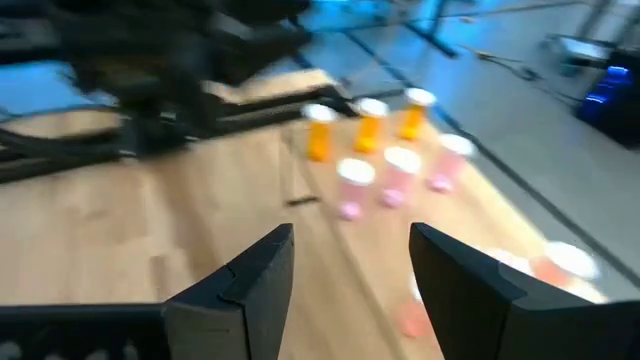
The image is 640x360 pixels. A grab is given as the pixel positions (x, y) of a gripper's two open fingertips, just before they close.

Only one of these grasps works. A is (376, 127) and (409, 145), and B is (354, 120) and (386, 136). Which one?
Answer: B

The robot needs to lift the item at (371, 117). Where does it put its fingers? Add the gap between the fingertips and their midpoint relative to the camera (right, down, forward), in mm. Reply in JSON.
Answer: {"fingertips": [[350, 124], [390, 131]], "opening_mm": 47, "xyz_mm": [51, -60, 380]}

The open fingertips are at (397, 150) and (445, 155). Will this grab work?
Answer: No

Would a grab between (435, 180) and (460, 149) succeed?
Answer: Yes

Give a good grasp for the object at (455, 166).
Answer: [[424, 166], [471, 161]]

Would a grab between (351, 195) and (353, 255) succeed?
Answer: No

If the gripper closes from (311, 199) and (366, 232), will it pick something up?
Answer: No

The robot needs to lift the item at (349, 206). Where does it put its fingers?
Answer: [[327, 187], [376, 197]]

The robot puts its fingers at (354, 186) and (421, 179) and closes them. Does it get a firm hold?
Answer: No

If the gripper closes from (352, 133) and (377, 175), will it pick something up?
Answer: No

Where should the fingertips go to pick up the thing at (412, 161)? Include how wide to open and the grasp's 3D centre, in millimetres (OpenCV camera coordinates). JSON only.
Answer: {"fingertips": [[374, 173], [419, 187]], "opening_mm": 47, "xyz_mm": [71, 1, 326]}

